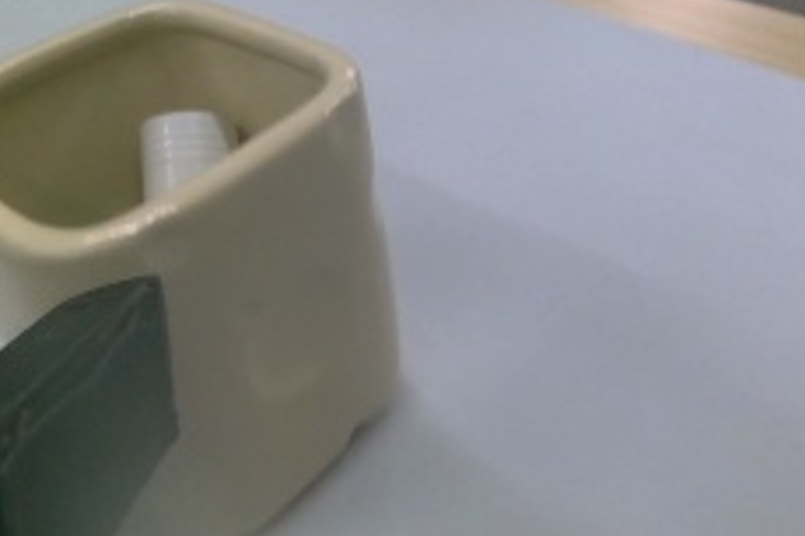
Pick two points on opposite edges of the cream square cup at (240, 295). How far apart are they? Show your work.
Actual span ≈ 12.3 cm
Edge pixels: (68, 37), (342, 448)
Span in the image = sqrt((342 - 68)^2 + (448 - 37)^2) = 494 px
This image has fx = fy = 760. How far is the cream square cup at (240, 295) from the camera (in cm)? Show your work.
Depth = focal length * actual span / span in the image = 760 * 12.3 / 494 = 18.9 cm
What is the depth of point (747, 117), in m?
0.324
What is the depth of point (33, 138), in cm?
18.2
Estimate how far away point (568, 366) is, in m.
0.234
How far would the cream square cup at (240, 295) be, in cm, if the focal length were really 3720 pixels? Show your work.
Depth = focal length * actual span / span in the image = 3720 * 12.3 / 494 = 92.6 cm
